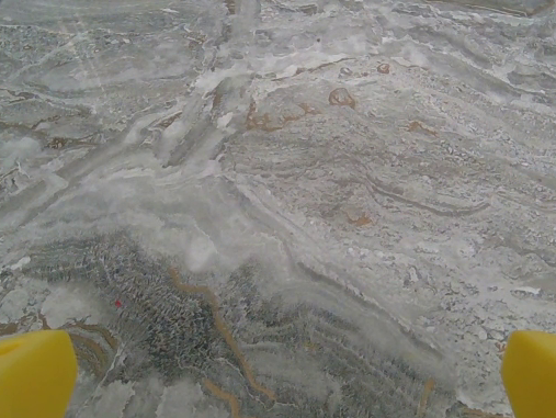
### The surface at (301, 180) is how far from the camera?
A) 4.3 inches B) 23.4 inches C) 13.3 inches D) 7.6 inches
D) 7.6 inches

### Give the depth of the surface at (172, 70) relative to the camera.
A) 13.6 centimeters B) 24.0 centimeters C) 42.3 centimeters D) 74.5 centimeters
B) 24.0 centimeters

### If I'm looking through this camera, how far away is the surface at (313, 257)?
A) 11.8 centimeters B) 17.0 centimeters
B) 17.0 centimeters

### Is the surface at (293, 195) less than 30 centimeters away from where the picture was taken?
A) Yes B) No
A) Yes

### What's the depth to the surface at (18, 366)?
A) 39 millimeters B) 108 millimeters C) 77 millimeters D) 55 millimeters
C) 77 millimeters

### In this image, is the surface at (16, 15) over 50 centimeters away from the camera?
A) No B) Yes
A) No

